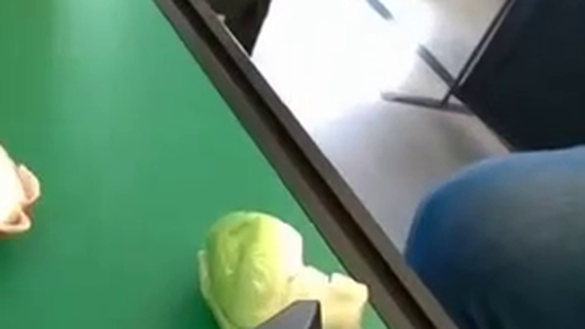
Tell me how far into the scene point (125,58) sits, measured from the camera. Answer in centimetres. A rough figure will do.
19
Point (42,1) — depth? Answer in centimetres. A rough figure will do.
20
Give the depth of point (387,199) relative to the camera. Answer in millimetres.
1554
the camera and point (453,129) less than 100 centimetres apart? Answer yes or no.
no
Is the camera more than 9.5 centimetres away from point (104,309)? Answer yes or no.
yes
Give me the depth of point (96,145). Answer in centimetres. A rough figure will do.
16
